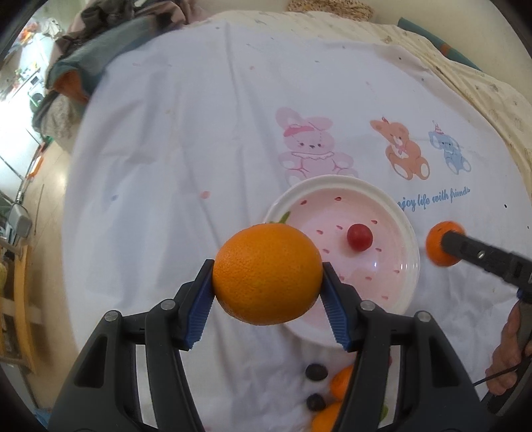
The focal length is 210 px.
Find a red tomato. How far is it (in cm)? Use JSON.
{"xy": [359, 234], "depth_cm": 21.7}
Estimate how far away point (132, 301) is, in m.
0.168
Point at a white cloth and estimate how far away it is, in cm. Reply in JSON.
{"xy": [180, 162], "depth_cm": 25.3}
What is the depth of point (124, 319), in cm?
6.5
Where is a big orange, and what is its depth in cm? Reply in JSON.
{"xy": [266, 272], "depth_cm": 8.7}
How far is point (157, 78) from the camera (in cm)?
29.9
